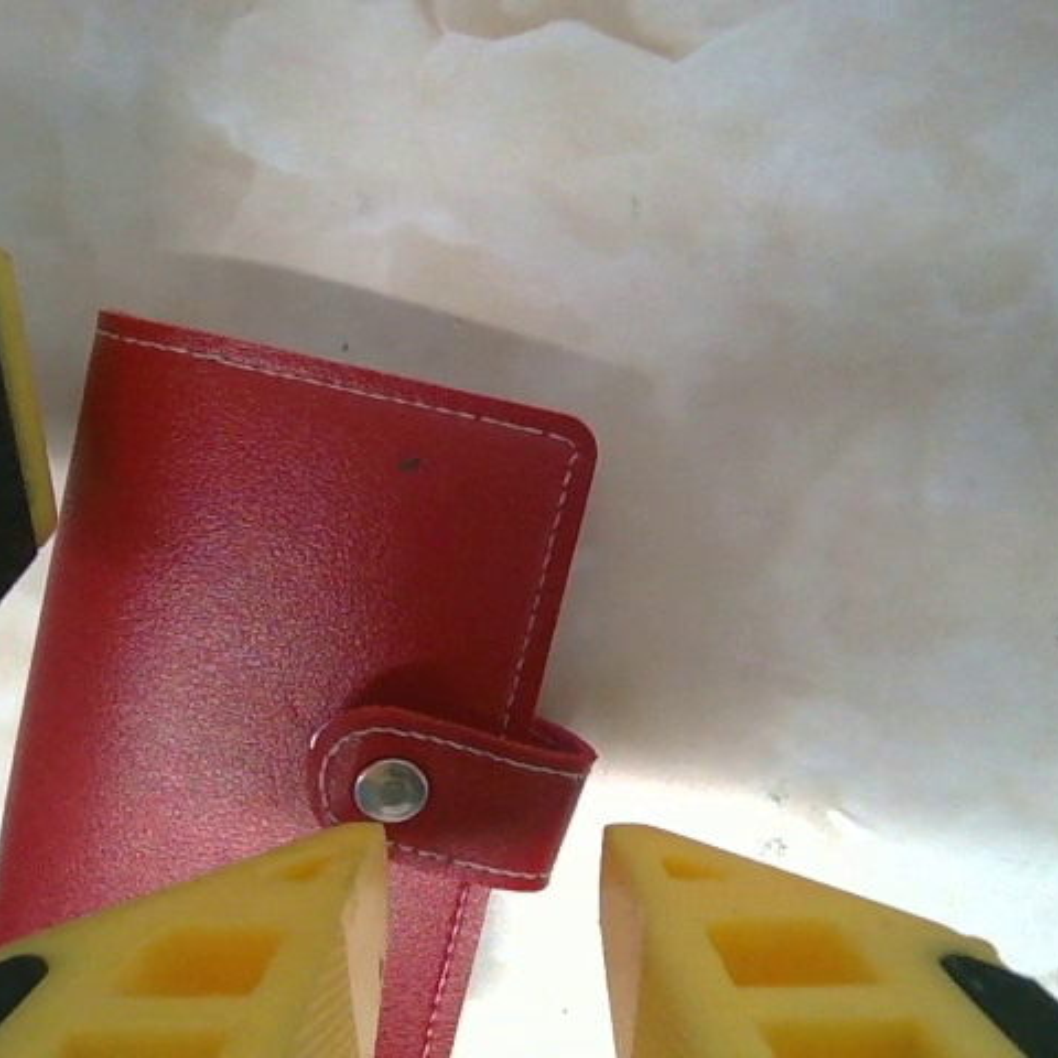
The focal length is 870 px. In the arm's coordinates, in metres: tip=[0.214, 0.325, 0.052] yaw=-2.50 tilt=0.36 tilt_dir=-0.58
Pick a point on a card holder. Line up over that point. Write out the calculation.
Card holder: pixel (294, 598)
Going straight down, the gripper lands at: (513, 790)
Offset right in the picture ~ -0.030 m
Offset up in the picture ~ 0.025 m
Picture right, in the arm's axes = (cos(yaw), sin(yaw)) = (cos(-2.50), sin(-2.50)) = (-0.801, -0.598)
Picture up, in the arm's axes = (-sin(yaw), cos(yaw)) = (0.598, -0.801)
Move = offset right * picture right + offset up * picture up = -0.030 * (-0.801, -0.598) + 0.025 * (0.598, -0.801) = (0.039, -0.002) m
Goal = tip + move = (0.214, 0.325) + (0.039, -0.002) = (0.253, 0.323) m
Distance to move = sqrt(0.039**2 + (-0.002)**2) = 0.039 m
Lined up to begin with (within 0.02 m)? 0.039 >= 0.02, so no
